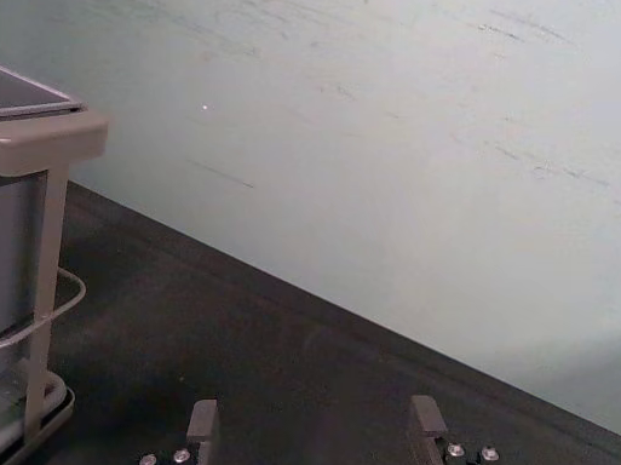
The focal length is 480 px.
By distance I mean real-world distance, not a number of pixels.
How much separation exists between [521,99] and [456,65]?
0.089 m

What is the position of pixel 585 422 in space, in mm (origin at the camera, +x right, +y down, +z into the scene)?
(222, 154, 395)

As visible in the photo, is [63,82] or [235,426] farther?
[63,82]

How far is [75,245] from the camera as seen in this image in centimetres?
37.1

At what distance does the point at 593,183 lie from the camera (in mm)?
617

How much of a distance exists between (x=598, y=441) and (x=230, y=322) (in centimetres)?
30.0

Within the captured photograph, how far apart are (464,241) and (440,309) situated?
114 millimetres

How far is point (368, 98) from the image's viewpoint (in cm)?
65.3

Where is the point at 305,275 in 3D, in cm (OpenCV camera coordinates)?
(-0.9, 6.9, 76.9)

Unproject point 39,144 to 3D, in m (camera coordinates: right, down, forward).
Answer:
(-0.084, -0.027, 0.142)

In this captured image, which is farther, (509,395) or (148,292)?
(509,395)

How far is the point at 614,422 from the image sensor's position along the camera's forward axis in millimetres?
716

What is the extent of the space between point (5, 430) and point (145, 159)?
626 millimetres

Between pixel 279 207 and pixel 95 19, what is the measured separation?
404 mm

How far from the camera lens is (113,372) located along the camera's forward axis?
0.897ft

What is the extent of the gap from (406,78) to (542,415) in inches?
16.95

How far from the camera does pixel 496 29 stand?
0.587 metres

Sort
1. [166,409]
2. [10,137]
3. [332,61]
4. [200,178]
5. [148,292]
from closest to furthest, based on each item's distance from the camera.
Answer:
[10,137] → [166,409] → [148,292] → [332,61] → [200,178]

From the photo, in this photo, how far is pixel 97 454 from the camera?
22.6cm

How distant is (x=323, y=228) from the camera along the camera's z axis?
73.3 centimetres

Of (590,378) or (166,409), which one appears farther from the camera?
(590,378)

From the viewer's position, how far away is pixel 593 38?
566mm

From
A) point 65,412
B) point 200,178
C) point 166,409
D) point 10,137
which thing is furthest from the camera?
point 200,178
